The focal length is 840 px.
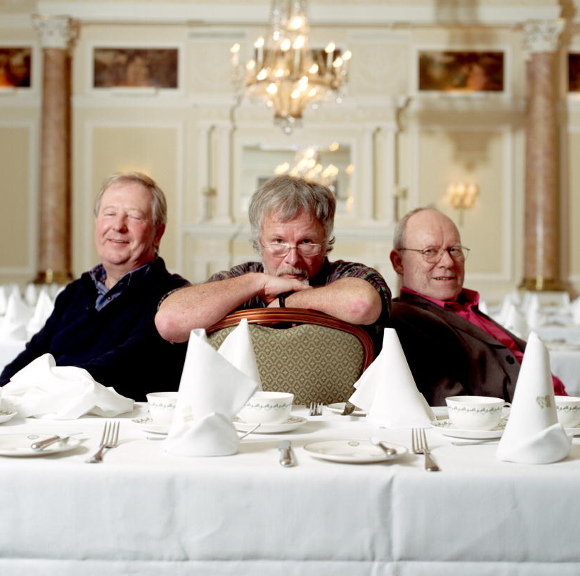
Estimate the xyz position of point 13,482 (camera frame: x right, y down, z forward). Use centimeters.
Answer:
(-49, 35, 151)

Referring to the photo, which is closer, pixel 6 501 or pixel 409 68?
pixel 6 501

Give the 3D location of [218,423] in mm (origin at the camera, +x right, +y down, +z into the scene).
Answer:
(-136, 257, 1597)

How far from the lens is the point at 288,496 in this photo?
58.4 inches

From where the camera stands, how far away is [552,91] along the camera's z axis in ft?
37.3

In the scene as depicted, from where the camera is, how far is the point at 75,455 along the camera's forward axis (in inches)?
63.7

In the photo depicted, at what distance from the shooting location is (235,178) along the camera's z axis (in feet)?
38.9

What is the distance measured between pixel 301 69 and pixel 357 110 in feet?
10.9

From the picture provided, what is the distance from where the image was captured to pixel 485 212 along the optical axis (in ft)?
38.8

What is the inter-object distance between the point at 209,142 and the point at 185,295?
9476 mm

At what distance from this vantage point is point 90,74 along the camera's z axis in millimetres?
11839

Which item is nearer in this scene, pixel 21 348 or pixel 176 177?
pixel 21 348

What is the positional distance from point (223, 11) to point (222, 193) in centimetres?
245

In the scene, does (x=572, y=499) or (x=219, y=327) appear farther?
(x=219, y=327)

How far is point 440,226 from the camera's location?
3.21 m

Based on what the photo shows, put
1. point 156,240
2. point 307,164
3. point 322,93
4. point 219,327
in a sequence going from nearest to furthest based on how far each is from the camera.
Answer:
point 219,327 → point 156,240 → point 322,93 → point 307,164

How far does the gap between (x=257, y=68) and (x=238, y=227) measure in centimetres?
352

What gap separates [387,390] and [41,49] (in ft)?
35.9

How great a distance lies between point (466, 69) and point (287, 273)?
989 centimetres

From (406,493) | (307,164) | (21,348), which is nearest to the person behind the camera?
(406,493)

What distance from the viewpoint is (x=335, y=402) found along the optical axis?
2448 mm

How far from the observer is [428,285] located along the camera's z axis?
318 cm

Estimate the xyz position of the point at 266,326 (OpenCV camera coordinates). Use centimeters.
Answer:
(-7, 11, 247)
